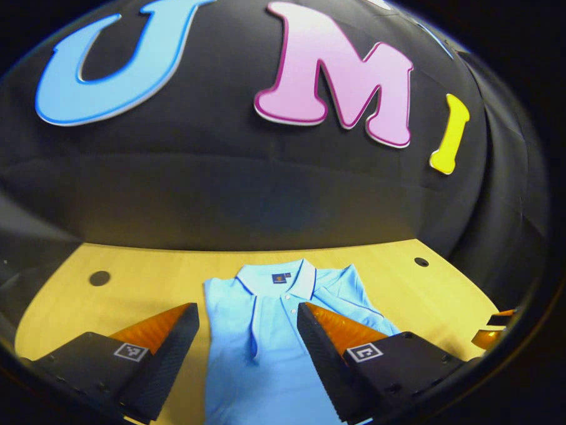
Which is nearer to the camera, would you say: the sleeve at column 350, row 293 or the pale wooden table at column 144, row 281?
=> The pale wooden table
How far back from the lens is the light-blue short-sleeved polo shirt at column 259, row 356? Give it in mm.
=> 199 mm
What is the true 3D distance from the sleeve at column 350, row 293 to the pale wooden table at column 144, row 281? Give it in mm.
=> 386 mm
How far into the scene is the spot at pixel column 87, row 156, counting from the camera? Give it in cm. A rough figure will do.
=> 19 cm
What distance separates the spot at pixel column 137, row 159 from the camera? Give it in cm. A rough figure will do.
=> 24 cm
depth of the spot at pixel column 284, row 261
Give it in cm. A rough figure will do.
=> 44 cm
